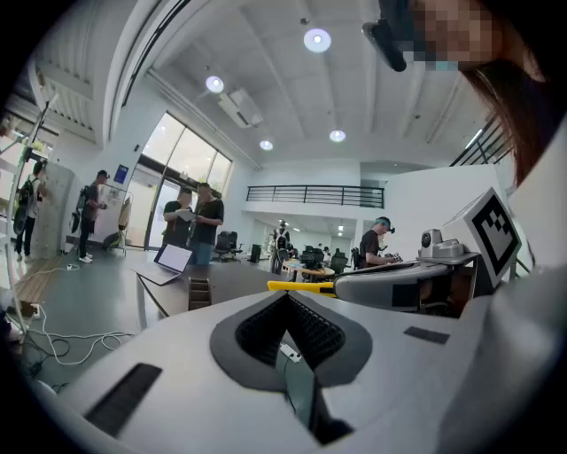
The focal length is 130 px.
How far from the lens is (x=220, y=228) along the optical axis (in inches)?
202.16

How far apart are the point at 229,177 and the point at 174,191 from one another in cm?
233.7

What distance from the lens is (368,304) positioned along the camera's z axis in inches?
3.92

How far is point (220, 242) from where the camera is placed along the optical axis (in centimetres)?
448.1

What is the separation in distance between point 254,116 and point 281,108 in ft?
3.412

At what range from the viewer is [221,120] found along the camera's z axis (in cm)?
396.0

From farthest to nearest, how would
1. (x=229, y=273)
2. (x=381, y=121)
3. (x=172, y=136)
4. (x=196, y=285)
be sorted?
(x=381, y=121), (x=172, y=136), (x=229, y=273), (x=196, y=285)

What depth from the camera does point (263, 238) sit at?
686.9 centimetres

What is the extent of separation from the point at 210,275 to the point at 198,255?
2.753 feet

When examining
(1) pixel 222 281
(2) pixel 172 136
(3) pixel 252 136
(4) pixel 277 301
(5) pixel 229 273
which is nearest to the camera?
(4) pixel 277 301

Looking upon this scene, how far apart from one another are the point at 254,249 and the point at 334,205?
3969mm

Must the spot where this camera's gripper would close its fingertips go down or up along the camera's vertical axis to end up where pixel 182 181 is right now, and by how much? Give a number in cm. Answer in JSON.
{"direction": "up", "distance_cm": 153.2}

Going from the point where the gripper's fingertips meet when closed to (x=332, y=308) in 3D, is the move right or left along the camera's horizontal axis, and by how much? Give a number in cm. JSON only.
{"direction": "right", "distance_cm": 2.2}

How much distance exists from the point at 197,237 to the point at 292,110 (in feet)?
16.898

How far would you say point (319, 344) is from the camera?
62 millimetres

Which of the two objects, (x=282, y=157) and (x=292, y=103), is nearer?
(x=292, y=103)

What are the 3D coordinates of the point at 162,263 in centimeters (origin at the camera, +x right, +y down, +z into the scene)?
(-87.7, 27.4, 74.8)

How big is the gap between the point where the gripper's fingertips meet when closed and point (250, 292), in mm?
855

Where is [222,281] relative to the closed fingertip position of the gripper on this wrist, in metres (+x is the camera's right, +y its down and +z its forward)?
(-0.469, 0.364, 0.799)

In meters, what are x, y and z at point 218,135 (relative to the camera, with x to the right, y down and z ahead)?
(-2.496, -3.437, 4.197)

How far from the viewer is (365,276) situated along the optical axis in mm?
107

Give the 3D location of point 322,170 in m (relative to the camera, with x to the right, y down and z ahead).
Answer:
(1.605, -2.304, 5.229)

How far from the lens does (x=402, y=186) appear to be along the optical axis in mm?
3057

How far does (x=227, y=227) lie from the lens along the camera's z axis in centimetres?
543.2

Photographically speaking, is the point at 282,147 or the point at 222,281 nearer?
the point at 222,281

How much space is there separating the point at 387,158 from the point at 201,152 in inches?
285.84
